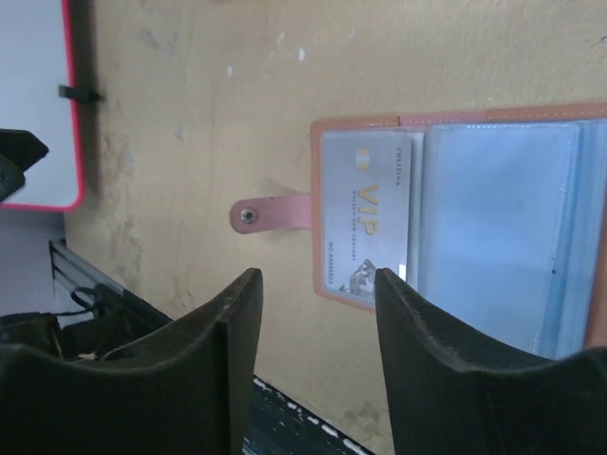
How far do the arm's fingertips sit from the pale VIP credit card seen at (x=366, y=156)? No need to be exact. Use a full sentence.
Answer: The pale VIP credit card seen at (x=366, y=156) is located 9 centimetres from the end effector's fingertips.
